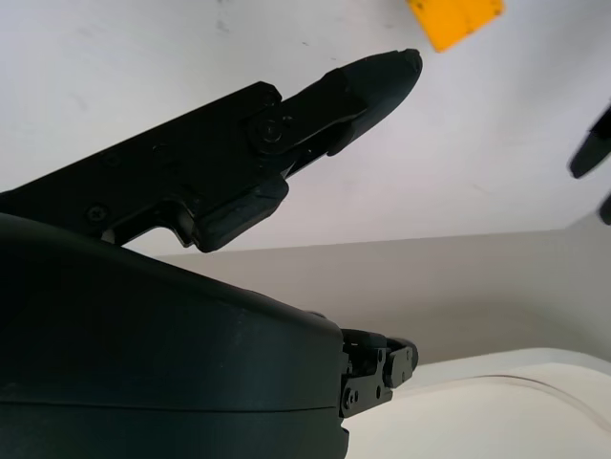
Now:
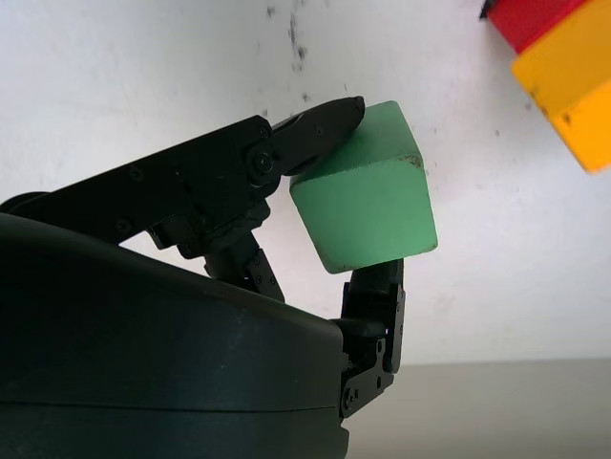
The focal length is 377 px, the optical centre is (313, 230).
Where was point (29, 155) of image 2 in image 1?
out of view
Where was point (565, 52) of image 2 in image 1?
out of view
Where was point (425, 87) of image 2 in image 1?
out of view
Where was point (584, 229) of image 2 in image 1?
[450, 115]
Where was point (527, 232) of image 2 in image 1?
[408, 116]
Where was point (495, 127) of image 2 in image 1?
[384, 16]
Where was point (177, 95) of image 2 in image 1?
out of view
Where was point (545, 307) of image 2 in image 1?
[422, 187]
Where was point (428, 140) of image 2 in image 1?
[331, 22]
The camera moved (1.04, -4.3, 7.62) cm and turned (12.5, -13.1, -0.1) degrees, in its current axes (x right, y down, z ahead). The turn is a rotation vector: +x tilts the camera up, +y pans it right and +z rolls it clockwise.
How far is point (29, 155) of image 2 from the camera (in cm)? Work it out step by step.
Same point in image 1: out of view, so can't triangulate
Estimated depth: about 27.4 cm
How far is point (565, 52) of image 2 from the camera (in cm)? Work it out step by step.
Same point in image 1: out of view, so can't triangulate
Estimated depth: about 15.9 cm
